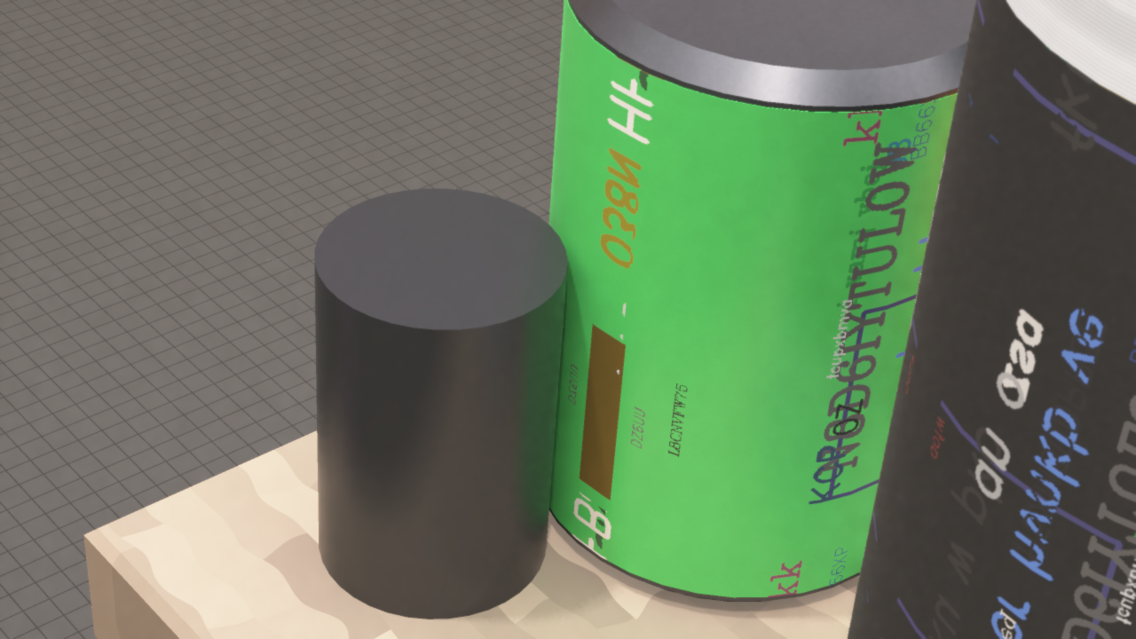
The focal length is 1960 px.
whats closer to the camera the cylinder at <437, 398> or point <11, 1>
cylinder at <437, 398>
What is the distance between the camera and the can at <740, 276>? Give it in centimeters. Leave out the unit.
31
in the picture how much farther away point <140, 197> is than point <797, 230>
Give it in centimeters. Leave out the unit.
167
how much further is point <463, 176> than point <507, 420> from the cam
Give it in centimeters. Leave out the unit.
172
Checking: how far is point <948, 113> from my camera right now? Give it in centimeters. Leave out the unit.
30
